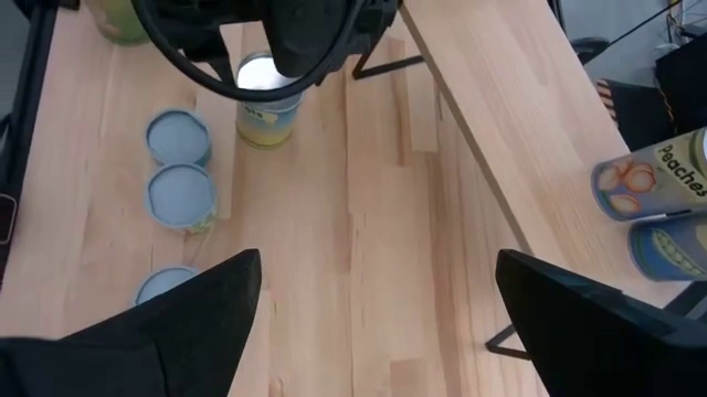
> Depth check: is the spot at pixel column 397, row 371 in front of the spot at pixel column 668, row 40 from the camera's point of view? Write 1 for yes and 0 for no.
1
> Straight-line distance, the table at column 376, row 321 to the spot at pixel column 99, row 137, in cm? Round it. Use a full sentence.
In the real scene, the table at column 376, row 321 and the spot at pixel column 99, row 137 are separated by 37 cm, point to point.
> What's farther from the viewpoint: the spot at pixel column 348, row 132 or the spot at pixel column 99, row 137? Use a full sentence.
Checking the spot at pixel column 348, row 132 against the spot at pixel column 99, row 137, the farther from the camera turns out to be the spot at pixel column 348, row 132.
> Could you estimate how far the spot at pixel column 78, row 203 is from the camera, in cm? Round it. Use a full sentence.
The distance from the camera to the spot at pixel column 78, row 203 comes out to 35 cm.
